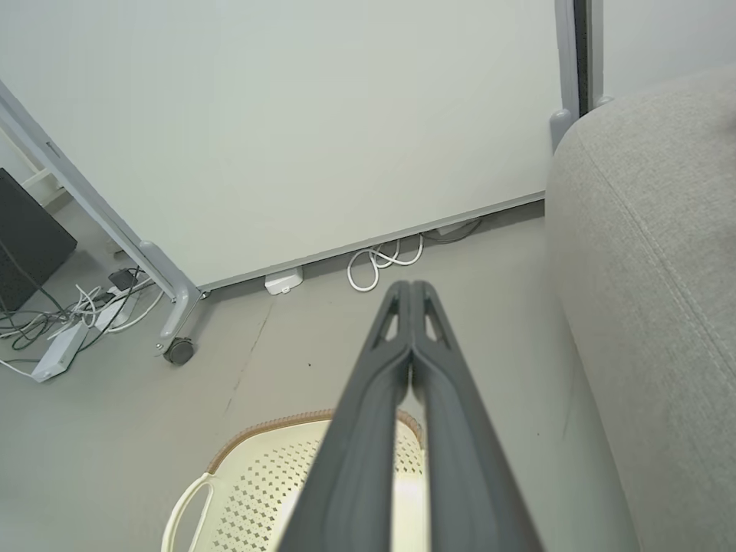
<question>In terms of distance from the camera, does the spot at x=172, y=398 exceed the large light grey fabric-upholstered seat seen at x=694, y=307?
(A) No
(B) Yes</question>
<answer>(B) Yes</answer>
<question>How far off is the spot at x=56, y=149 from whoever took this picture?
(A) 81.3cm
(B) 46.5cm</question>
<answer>(A) 81.3cm</answer>
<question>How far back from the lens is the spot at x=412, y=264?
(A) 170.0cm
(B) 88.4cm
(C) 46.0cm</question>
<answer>(B) 88.4cm</answer>
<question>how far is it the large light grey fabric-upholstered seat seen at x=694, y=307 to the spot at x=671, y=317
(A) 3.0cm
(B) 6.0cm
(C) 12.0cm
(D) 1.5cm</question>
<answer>(D) 1.5cm</answer>
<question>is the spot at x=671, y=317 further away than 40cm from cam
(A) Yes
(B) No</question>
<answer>(B) No</answer>
